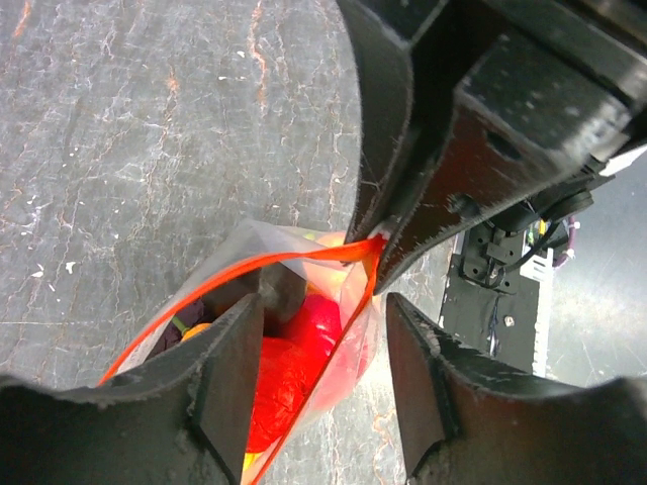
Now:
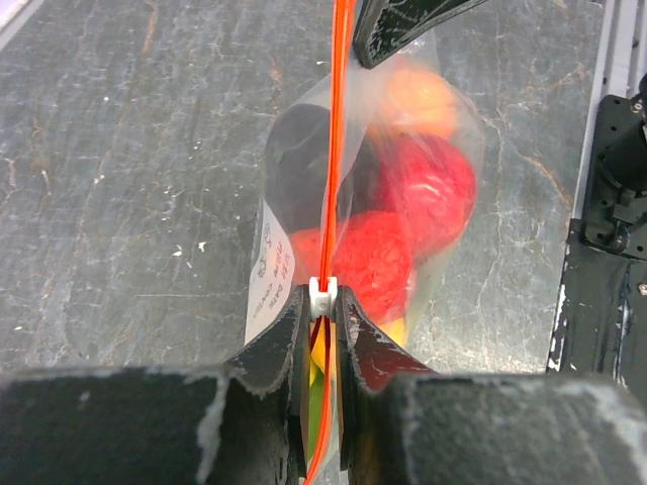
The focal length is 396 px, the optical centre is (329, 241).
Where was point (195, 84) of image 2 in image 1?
[77, 83]
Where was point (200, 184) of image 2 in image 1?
[74, 196]
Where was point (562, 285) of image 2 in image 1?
[441, 316]
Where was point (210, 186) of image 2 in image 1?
[86, 199]
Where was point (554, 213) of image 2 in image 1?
[438, 247]
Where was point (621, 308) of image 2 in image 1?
[489, 339]
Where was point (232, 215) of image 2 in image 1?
[109, 233]
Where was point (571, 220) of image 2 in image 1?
[452, 255]
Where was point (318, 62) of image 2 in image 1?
[221, 77]
